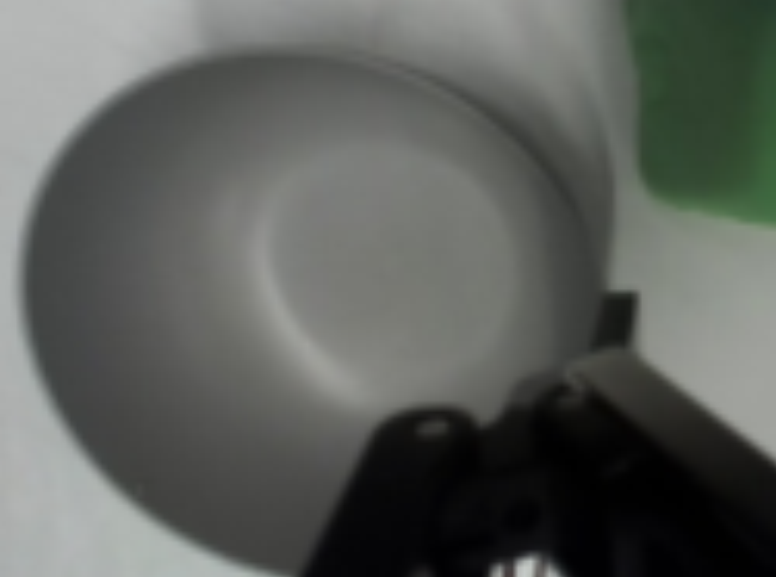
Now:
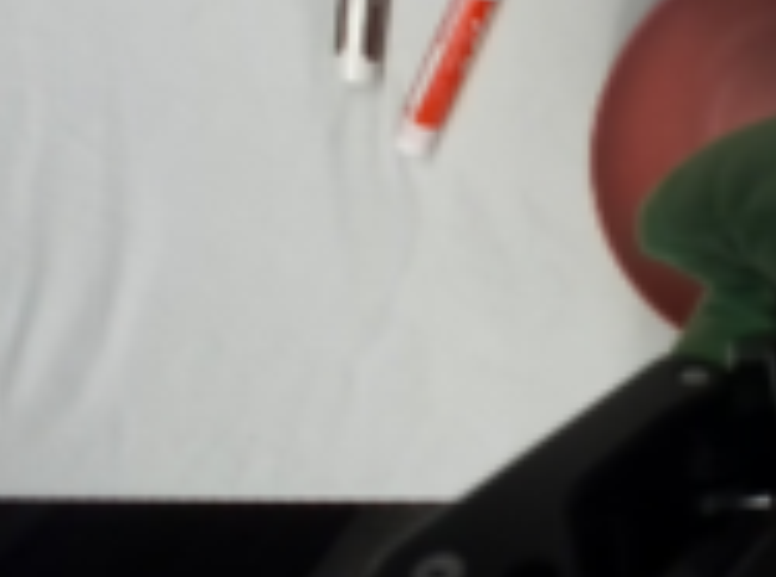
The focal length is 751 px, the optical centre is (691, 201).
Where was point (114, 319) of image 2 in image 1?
out of view
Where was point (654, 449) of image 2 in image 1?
on the gripper
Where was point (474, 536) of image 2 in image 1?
on the gripper
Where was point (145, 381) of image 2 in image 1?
out of view
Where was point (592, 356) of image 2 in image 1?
out of view
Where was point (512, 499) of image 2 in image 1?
on the gripper
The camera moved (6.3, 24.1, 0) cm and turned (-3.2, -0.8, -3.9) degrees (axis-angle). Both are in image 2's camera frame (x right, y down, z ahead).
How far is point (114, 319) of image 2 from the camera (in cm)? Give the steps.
Match in image 1: out of view, so can't triangulate
Depth ≈ 39.3 cm
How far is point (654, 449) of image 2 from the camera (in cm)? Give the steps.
Match in image 1: it moves with the camera, so can't triangulate
Depth ≈ 9.7 cm
